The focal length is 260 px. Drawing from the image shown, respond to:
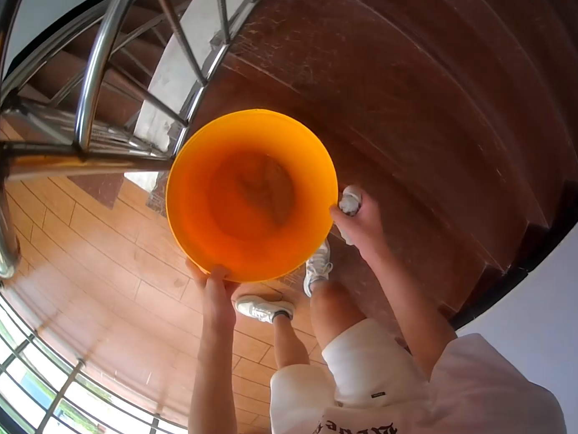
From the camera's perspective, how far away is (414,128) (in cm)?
76.4

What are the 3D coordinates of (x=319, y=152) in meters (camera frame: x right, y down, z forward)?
(0.053, -0.117, 0.450)

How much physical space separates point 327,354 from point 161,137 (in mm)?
884

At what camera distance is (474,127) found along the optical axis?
2.411 feet

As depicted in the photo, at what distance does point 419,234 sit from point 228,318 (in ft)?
2.965

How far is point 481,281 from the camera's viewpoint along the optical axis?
44.38 inches

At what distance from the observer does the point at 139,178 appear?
96.0cm

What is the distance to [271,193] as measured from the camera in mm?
781

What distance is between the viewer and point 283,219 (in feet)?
2.702

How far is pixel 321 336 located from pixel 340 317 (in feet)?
0.242

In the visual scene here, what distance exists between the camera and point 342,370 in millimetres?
489

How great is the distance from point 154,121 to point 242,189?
0.451 m

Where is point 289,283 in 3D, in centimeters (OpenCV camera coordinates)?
(-0.1, 30.1, 114.5)

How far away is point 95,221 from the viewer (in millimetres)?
1122

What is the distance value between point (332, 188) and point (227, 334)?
0.319 metres

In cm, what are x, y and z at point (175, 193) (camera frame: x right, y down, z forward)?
(-21.0, -4.6, 44.1)

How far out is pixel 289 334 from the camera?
1.009 metres
